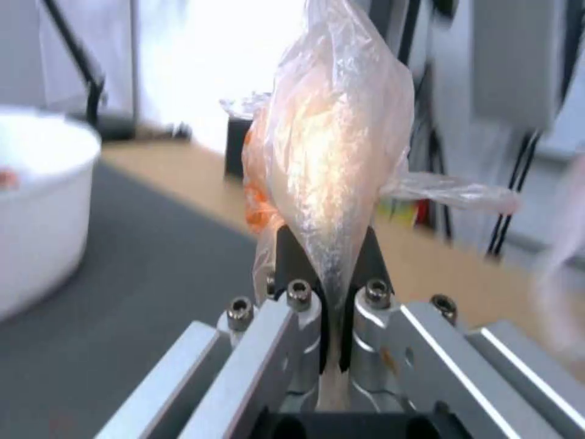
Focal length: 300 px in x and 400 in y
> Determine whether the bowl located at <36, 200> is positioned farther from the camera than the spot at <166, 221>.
No.
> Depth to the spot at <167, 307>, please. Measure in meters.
0.288 meters.
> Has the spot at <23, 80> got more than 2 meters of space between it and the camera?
No.
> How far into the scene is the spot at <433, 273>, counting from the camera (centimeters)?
42.2 centimeters.
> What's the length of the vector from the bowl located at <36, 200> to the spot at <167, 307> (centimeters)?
12.3 centimeters.
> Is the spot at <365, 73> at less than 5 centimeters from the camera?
No.
